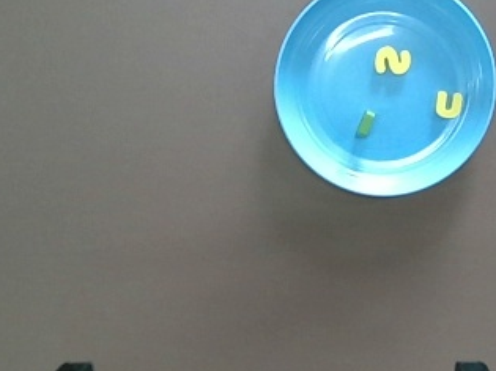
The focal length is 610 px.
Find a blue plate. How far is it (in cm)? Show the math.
Position in the image: (367, 110)
Edge pixels: (307, 163), (464, 6)
Size in pixels = √((464 − 307)² + (163 − 6)²) = 222 px
True size ≈ 19.5 cm
Distance = focal length × true size / size in pixels = 610 × 19.5 / 222 = 53.6 cm
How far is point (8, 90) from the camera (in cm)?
56.4
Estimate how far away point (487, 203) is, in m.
0.58
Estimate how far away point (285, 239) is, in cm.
58.0
